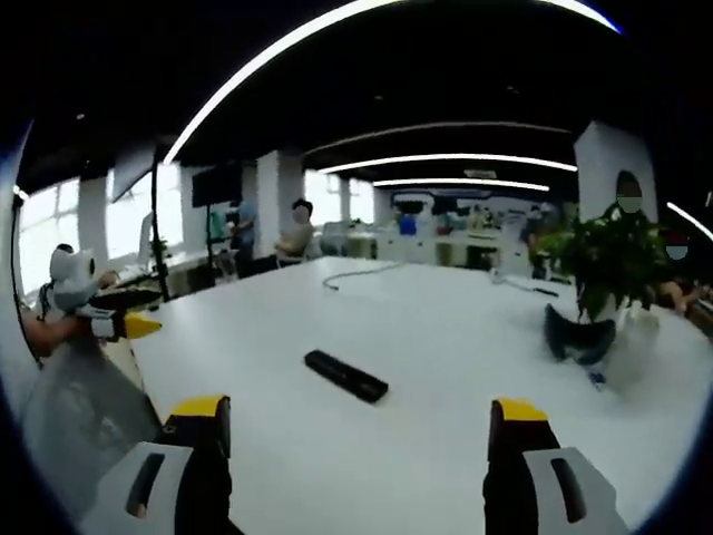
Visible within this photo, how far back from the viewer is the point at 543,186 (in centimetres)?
386.5

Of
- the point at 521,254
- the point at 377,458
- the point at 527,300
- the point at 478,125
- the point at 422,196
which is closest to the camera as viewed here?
the point at 377,458

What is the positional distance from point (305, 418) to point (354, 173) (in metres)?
6.06

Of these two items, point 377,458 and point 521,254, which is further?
point 521,254

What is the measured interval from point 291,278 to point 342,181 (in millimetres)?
5341

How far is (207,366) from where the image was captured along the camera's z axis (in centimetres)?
34.4

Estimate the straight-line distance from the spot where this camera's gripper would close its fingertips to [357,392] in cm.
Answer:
19.3

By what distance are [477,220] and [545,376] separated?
4.89 m

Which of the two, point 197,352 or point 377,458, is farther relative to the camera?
point 197,352

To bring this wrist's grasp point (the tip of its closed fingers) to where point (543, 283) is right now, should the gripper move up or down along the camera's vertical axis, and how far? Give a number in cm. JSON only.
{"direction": "up", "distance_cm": 6.8}

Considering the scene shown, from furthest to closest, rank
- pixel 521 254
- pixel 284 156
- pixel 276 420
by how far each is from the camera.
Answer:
1. pixel 284 156
2. pixel 521 254
3. pixel 276 420

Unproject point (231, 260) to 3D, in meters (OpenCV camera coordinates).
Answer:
(-1.383, -0.290, 2.326)

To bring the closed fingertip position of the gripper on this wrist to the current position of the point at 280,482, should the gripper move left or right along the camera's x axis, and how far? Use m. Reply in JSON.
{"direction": "left", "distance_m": 0.087}

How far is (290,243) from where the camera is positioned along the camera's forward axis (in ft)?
8.26

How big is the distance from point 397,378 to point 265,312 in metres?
0.41

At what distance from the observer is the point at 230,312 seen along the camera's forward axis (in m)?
0.59

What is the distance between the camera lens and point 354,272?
1.01m

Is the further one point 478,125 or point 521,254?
point 478,125

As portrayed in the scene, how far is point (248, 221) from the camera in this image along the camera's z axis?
264.6 centimetres

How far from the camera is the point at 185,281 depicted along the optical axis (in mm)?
2138

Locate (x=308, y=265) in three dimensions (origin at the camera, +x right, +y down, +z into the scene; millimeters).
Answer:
(-256, -108, 1212)

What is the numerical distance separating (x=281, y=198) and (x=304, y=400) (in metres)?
4.30

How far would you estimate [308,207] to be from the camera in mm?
2504

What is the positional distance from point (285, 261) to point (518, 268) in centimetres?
253.5

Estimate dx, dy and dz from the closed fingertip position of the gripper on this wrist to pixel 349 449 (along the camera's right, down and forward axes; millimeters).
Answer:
(-20, 122, 84)

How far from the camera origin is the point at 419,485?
0.527 feet

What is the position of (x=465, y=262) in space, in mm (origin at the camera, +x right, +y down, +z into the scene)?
(1941, -434, 3919)
